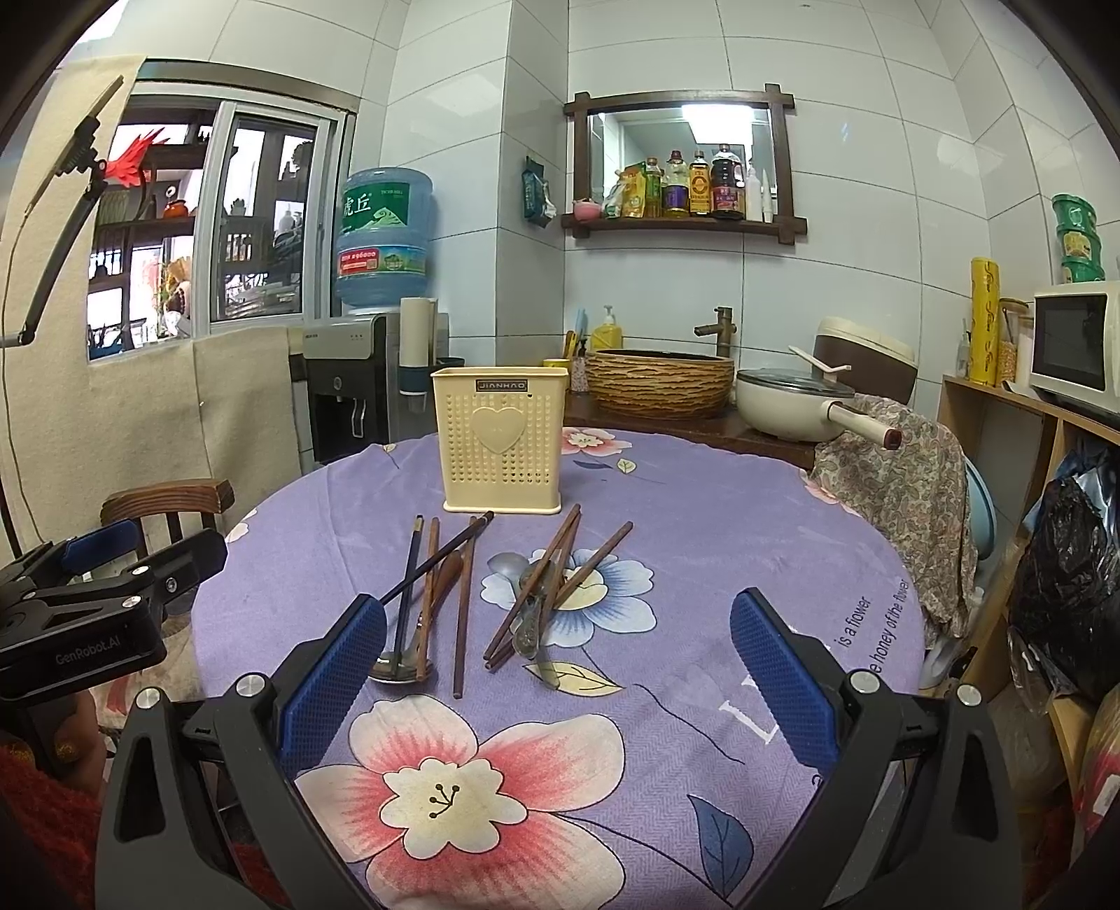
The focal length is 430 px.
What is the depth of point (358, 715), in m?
0.198
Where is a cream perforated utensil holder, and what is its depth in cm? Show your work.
Position in the image: (499, 418)
Edges: (439, 440), (560, 440)
Size in pixels = 560 − 439 = 121 px
True size ≈ 13.0 cm
Distance = focal length × true size / size in pixels = 430 × 13.0 / 121 = 46.2 cm
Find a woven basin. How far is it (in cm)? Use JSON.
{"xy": [647, 383], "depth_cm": 92.1}
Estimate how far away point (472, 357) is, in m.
1.131
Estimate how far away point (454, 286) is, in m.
1.088
